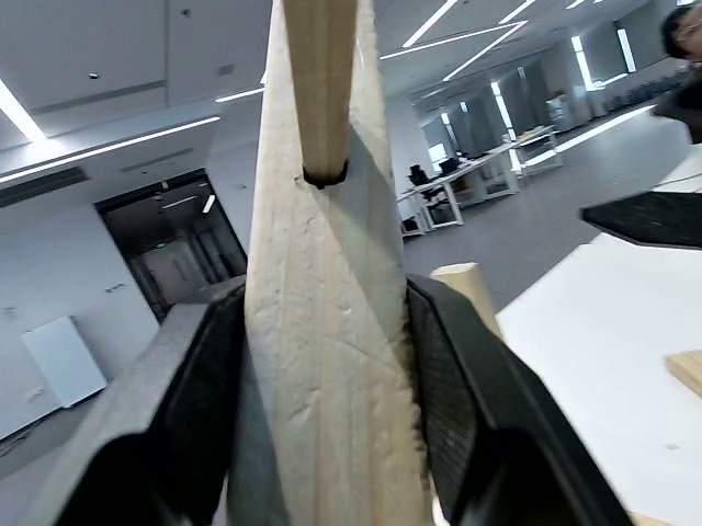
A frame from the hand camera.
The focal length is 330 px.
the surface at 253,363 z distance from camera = 0.074 meters.
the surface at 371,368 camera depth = 0.075 meters.
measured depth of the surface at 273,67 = 0.099 meters.
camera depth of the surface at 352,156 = 0.092 meters.
